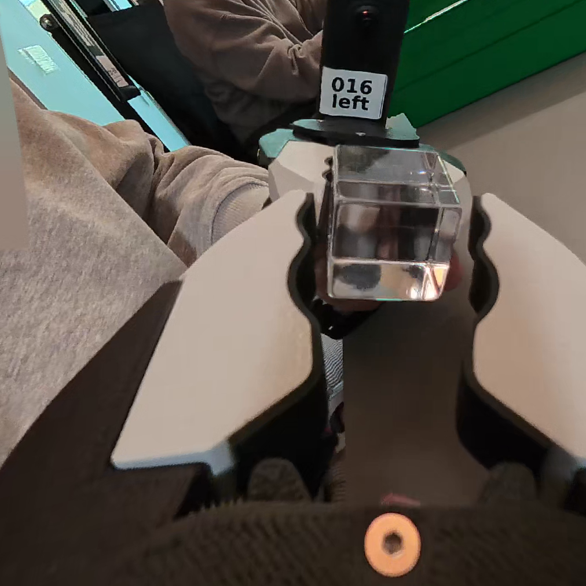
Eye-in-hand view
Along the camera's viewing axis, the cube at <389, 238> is 12.3 centimeters out.
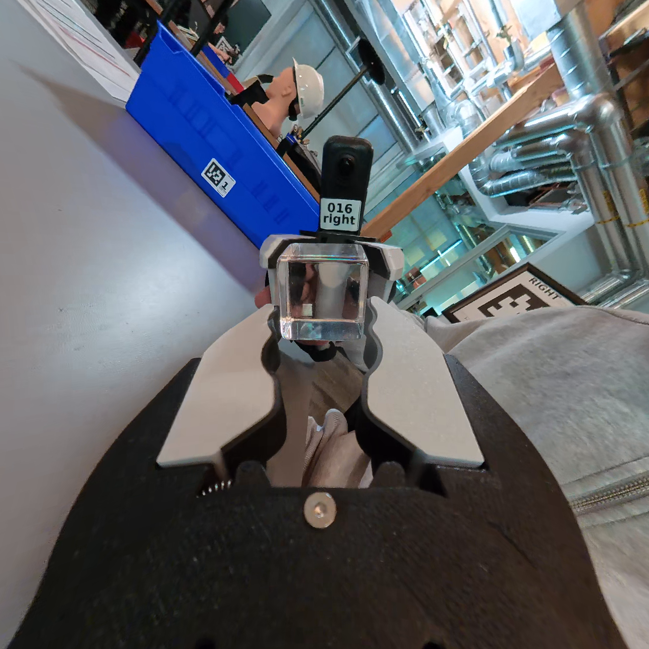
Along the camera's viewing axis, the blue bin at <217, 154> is 36.2 centimeters out.
